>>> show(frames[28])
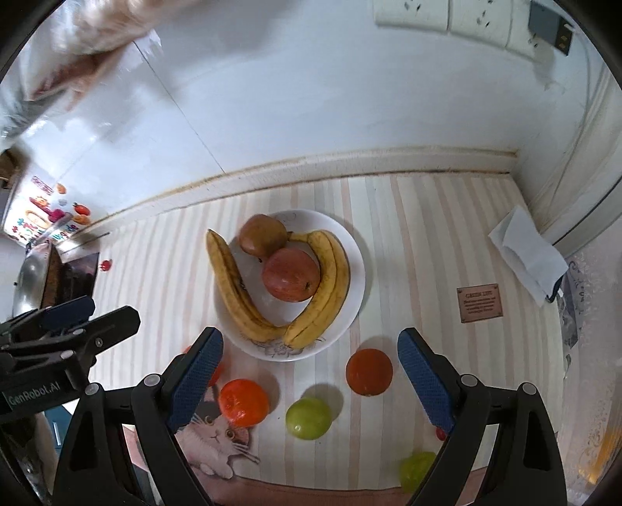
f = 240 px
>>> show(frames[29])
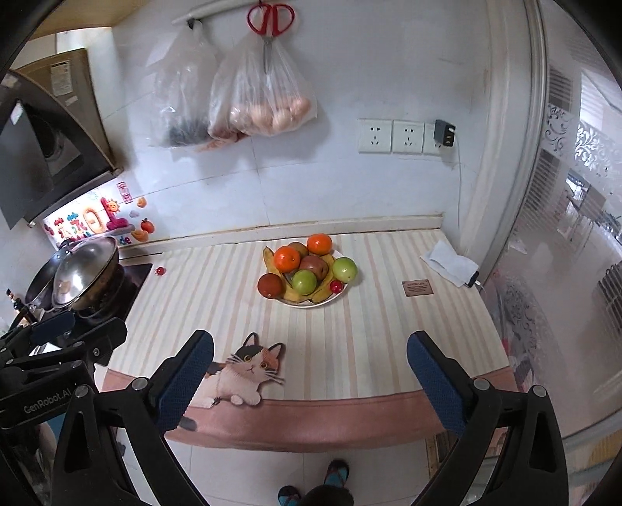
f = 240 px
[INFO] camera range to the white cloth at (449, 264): 56 cm
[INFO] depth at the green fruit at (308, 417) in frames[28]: 22 cm
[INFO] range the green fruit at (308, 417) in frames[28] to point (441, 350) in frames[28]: 18 cm
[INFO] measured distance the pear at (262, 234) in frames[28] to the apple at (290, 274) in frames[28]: 7 cm
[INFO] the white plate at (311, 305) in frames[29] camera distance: 51 cm
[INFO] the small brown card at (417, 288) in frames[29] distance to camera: 54 cm
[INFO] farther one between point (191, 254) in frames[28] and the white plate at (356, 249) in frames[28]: point (191, 254) in frames[28]
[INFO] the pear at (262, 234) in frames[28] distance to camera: 29 cm
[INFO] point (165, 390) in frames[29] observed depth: 7 cm
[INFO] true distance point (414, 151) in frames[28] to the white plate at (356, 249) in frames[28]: 20 cm
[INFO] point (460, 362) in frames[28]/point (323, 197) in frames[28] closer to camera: point (460, 362) in frames[28]
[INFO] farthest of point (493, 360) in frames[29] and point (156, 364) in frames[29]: point (156, 364) in frames[29]
